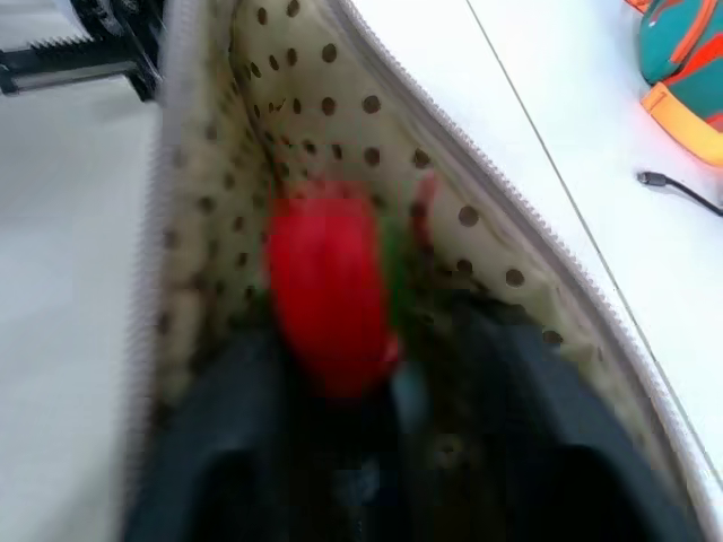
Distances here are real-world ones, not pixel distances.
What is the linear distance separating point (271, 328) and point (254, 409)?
0.016 metres

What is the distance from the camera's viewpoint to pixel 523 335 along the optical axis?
7.6 centimetres

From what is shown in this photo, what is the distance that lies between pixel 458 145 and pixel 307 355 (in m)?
0.049

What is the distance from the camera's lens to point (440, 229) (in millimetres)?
86

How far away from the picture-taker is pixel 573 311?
0.265 feet

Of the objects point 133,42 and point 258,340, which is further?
point 133,42

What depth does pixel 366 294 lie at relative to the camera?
0.071 meters

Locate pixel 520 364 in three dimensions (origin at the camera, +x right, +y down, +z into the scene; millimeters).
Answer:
(26, 15, 71)

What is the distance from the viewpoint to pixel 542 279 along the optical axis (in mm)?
81

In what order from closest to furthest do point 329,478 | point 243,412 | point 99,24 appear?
point 243,412
point 329,478
point 99,24

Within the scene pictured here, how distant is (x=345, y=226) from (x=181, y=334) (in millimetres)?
34

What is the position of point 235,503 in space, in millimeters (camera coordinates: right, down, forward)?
(-17, 32, 61)

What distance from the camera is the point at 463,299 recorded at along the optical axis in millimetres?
88

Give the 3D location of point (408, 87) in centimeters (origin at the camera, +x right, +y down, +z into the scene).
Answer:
(1.0, -3.6, 8.7)

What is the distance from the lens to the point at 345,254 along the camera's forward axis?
6.7 cm

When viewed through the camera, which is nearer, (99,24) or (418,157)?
(418,157)

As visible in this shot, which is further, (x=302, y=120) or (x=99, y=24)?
(x=99, y=24)

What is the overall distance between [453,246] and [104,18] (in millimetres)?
153

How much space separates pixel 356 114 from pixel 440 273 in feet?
0.121

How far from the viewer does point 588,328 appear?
8.1cm

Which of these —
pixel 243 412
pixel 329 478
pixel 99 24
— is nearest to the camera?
pixel 243 412

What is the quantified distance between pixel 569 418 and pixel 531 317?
0.023 meters

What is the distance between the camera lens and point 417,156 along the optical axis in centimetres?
9.0
